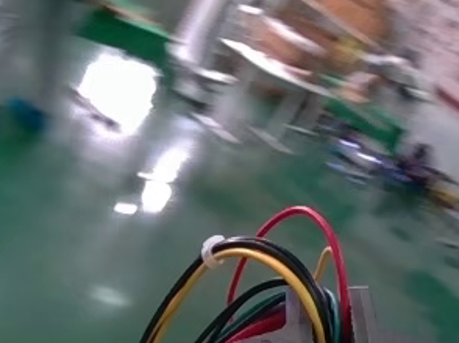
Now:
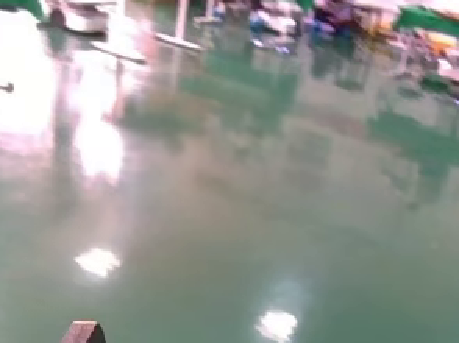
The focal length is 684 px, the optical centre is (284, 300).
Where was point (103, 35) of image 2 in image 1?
[206, 108]
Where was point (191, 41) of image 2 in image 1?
[279, 142]
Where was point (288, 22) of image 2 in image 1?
[368, 159]
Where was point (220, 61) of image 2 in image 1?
[294, 169]
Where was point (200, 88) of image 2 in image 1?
[268, 184]
